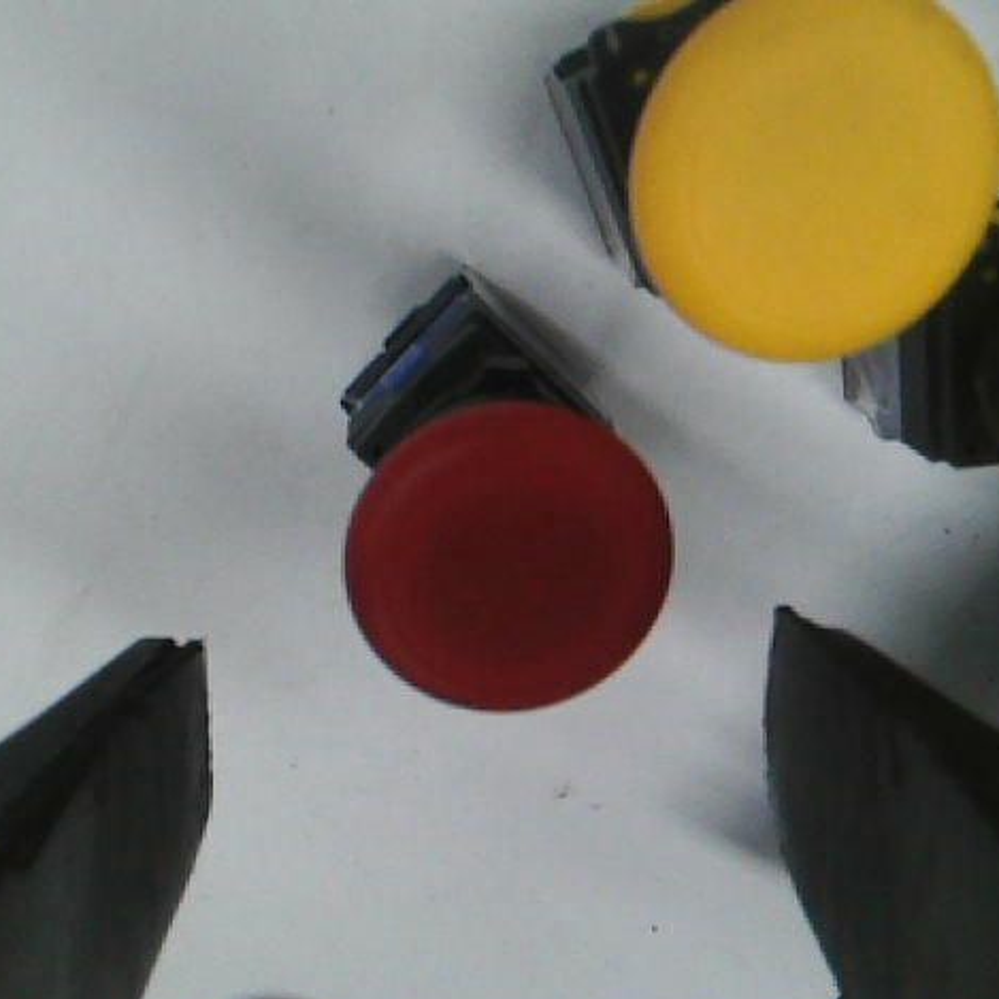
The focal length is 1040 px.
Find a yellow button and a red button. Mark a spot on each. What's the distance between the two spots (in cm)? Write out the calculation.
Yellow button: pixel (814, 182), depth ≈ 10.7 cm
Red button: pixel (508, 554), depth ≈ 11.9 cm
Difference in the image plane ≈ 5.0 cm
Depth difference = 11.9 - 10.7 = 1.2 cm
Straight-line distance = √(difference in the image plane² + depth difference²) = √(5.0² + 1.2²) = 5.1 cm
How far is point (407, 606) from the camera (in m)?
0.12
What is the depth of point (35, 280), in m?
0.18
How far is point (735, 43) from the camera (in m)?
0.10
